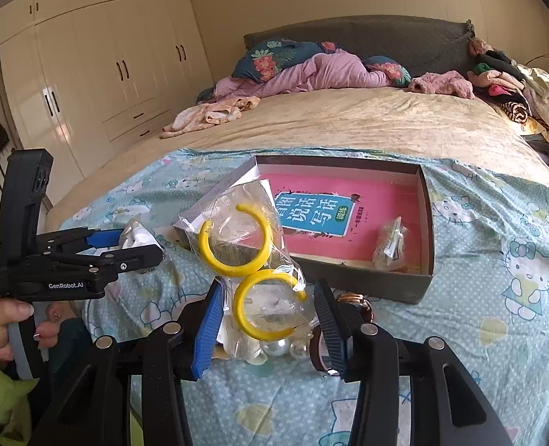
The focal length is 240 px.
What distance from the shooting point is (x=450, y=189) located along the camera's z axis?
30.2cm

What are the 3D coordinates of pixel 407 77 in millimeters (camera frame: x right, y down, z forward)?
(835, -910, 1089)

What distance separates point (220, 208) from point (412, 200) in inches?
11.26

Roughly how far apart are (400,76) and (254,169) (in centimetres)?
131.7

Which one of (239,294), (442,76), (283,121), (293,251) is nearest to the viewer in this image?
(239,294)

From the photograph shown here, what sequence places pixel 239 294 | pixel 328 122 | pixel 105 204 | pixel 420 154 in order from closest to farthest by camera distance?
pixel 239 294, pixel 420 154, pixel 105 204, pixel 328 122

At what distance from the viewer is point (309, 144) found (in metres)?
0.540

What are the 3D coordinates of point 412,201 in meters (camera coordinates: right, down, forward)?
(0.200, -0.031, 0.299)

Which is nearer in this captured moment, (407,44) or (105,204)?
(105,204)

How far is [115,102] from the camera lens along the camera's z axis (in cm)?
163.2

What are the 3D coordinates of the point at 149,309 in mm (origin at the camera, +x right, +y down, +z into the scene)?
(-150, 104, 242)

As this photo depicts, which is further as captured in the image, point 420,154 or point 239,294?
point 420,154

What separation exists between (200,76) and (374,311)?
3108 mm

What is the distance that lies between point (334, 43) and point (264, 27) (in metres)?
0.935

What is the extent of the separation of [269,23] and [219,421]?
2.755 meters

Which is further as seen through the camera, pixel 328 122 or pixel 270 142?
pixel 328 122

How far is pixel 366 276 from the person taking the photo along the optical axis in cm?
18.8

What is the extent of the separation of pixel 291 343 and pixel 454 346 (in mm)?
146

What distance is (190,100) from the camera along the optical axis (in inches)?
95.19

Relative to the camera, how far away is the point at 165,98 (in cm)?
211.6

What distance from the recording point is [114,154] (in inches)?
71.01

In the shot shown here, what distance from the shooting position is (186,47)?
2.080 m

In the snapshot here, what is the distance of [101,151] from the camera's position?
1.665 metres
